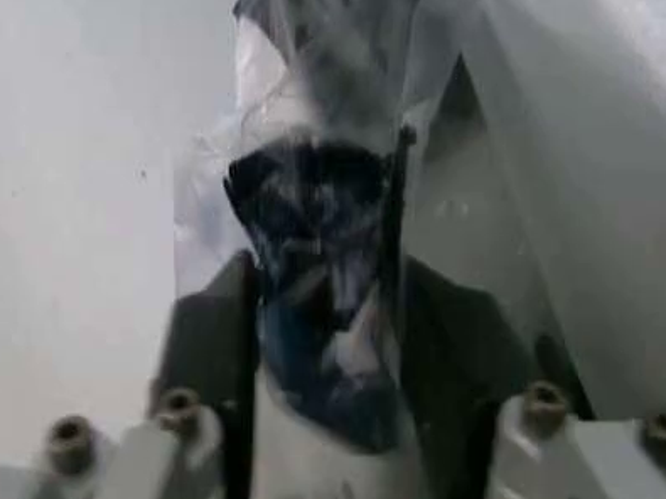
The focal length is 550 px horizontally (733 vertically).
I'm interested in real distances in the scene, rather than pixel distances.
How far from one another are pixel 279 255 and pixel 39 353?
9.89 inches

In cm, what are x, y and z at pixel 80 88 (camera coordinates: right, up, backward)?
(-10.9, 5.2, -22.8)

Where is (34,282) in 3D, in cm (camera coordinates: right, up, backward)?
(-16.5, -1.3, -28.5)

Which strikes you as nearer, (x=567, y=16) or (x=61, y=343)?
(x=567, y=16)

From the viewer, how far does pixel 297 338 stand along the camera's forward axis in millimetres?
121

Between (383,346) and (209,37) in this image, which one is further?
(209,37)

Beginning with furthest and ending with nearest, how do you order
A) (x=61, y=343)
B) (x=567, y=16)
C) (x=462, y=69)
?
(x=61, y=343) → (x=462, y=69) → (x=567, y=16)

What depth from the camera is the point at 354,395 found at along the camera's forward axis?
12.2 cm

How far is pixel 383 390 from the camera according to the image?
12.2 centimetres

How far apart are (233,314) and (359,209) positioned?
0.104 ft

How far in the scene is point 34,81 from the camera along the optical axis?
238 millimetres

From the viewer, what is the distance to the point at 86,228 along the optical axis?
255mm

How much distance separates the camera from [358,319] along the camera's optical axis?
12.0 cm

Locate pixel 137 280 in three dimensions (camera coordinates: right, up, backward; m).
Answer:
(-0.093, -0.011, -0.253)

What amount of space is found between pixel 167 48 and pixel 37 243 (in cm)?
12.8

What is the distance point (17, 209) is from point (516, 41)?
25.5cm

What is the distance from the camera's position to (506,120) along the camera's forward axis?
129mm

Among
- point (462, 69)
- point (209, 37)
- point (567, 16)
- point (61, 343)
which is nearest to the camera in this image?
point (567, 16)

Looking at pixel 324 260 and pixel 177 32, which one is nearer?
pixel 324 260

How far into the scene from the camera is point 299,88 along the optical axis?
0.409 feet

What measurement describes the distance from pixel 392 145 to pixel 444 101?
0.030 m

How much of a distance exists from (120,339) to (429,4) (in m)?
0.211

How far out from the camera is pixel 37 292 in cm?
28.7
